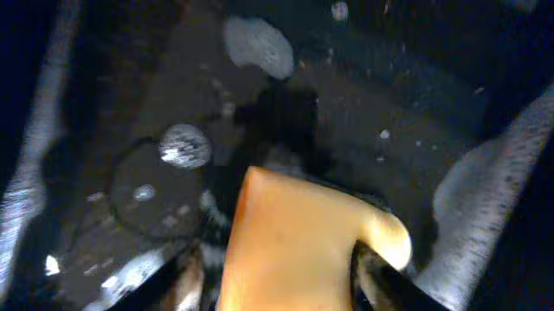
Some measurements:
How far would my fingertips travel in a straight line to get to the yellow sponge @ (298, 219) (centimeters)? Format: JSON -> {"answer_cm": 2.0}
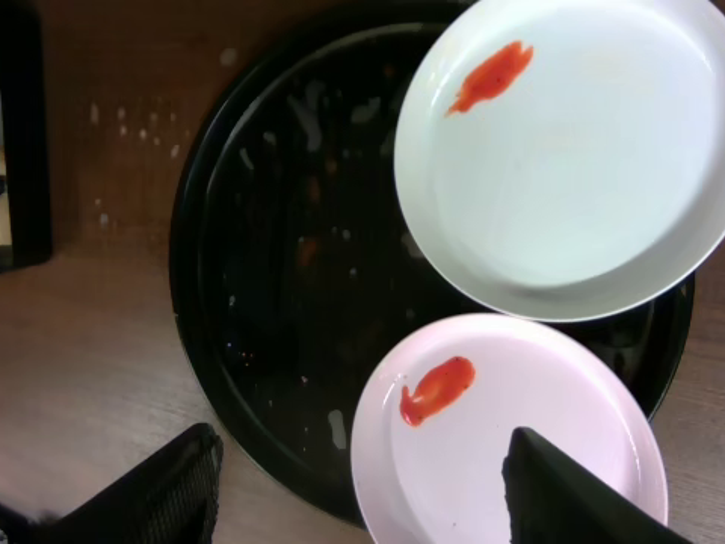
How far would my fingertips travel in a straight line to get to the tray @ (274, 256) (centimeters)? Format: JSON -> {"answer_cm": 29.8}
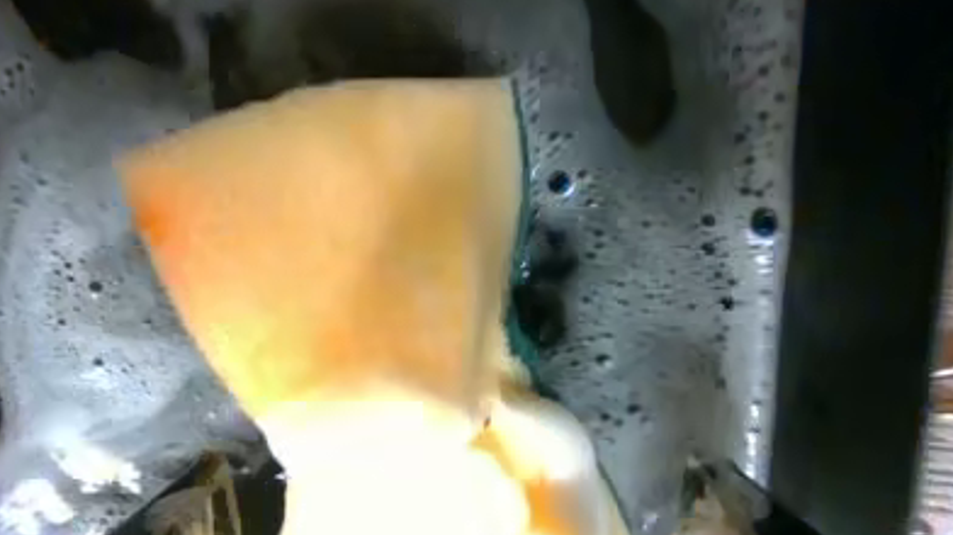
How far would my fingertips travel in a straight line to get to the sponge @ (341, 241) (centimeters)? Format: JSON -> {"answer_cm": 3.4}
